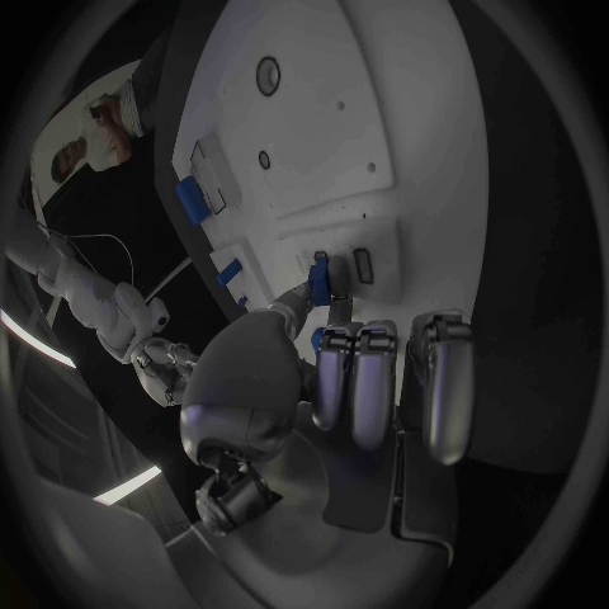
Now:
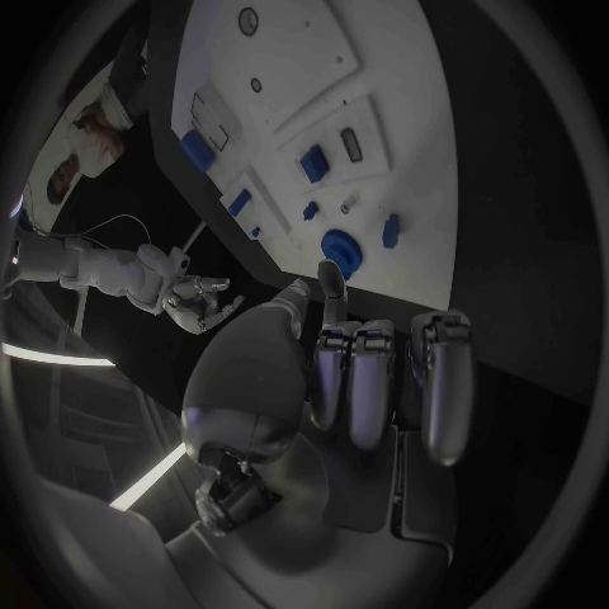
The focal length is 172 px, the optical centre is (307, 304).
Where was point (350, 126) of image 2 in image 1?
[367, 247]
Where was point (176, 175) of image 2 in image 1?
[172, 208]
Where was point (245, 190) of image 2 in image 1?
[237, 261]
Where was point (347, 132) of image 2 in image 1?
[361, 252]
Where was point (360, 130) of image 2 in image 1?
[377, 254]
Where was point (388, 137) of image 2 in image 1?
[406, 267]
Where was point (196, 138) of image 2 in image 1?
[193, 187]
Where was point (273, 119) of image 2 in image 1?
[278, 206]
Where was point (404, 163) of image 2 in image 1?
[416, 295]
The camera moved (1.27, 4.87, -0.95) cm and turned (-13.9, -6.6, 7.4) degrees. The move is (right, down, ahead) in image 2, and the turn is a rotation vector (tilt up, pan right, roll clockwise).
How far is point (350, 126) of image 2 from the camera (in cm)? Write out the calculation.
In image 1: (367, 247)
Lens distortion: too large to triangulate
Depth by eye ~ 10.3 cm
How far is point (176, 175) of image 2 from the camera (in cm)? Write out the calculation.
In image 1: (172, 208)
Lens distortion: too large to triangulate
Depth by eye ~ 38.3 cm
